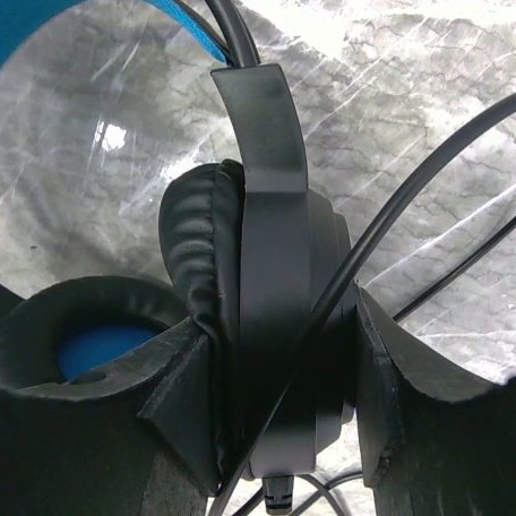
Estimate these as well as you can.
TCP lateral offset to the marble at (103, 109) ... left by 9.3 cm
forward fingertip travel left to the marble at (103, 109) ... 10.0 cm
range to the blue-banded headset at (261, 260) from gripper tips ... 4.2 cm
